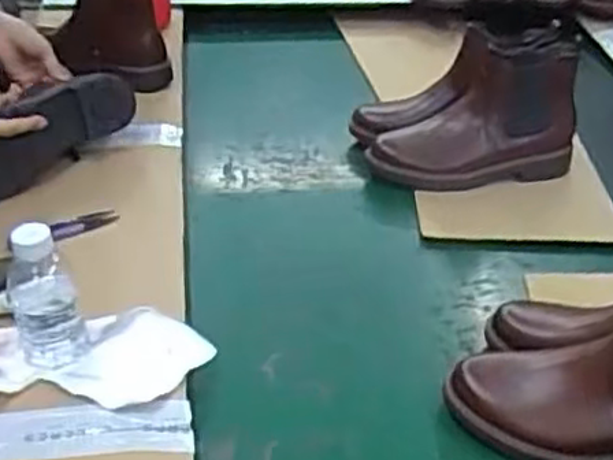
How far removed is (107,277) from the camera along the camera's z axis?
3.634 feet

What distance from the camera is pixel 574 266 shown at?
988mm

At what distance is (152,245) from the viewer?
110.3 cm

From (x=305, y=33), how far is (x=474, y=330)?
2.446 feet

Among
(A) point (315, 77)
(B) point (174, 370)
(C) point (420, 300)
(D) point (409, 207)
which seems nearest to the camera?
(B) point (174, 370)

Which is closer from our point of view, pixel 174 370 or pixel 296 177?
pixel 174 370

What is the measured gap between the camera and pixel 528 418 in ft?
2.461

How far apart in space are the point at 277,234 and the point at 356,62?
0.556 meters

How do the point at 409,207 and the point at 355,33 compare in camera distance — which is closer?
the point at 409,207

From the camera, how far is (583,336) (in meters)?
0.784

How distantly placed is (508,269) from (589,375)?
10.32 inches

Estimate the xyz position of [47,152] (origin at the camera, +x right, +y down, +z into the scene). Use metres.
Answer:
(-0.309, -0.092, 1.051)

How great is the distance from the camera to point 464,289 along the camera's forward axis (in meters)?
0.938

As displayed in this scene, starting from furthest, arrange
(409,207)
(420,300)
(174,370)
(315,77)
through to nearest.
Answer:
(315,77) → (409,207) → (420,300) → (174,370)

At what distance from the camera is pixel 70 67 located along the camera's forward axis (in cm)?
120.5

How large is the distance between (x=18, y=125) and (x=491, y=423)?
61.1cm

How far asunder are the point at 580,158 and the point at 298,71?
1.803ft

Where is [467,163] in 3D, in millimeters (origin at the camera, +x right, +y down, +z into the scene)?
(203, -84, 1094)

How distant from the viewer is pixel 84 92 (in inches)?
40.48

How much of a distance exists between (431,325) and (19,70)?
2.080ft

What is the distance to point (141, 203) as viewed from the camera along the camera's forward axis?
1098mm

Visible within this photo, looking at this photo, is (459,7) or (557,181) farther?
(459,7)

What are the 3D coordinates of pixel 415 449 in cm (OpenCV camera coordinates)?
(9.6, 19.3, 76.5)
